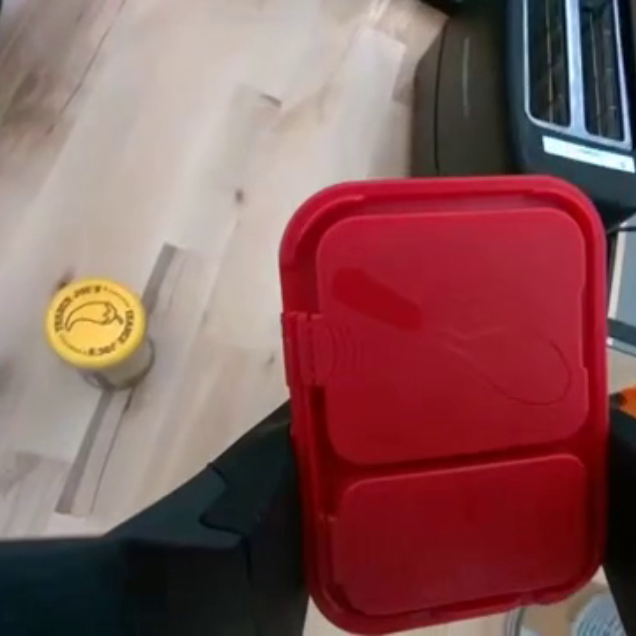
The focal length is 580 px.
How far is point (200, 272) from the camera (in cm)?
43.1
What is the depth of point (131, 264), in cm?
41.6
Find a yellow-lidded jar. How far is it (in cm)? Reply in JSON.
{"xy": [98, 315], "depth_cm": 30.0}
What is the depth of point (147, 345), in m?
0.39
